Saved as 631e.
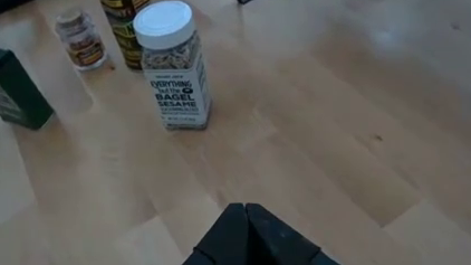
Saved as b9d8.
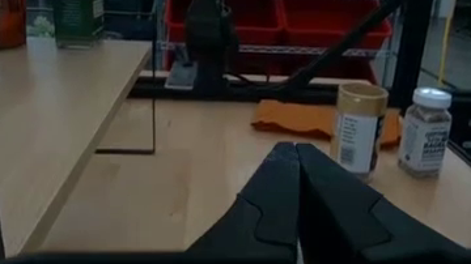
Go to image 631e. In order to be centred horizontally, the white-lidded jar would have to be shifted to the right.
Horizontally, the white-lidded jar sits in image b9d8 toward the right.
